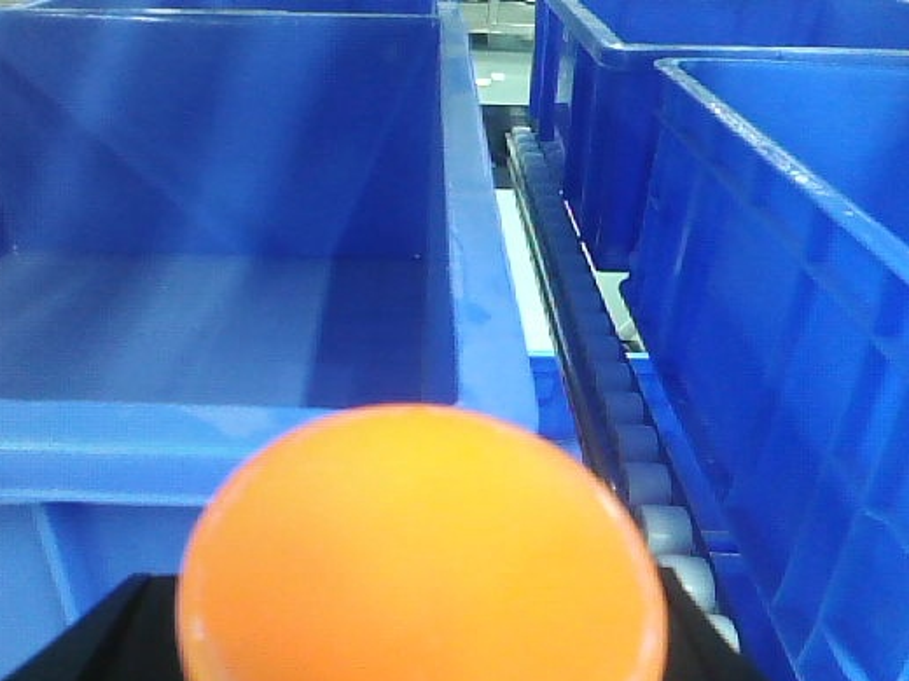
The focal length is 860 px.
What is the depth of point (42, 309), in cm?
55.3
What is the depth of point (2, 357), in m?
0.506
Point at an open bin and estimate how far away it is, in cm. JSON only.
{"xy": [163, 264], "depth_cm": 60.2}
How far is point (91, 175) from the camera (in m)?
0.589
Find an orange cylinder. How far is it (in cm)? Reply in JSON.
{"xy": [422, 592], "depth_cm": 7.6}
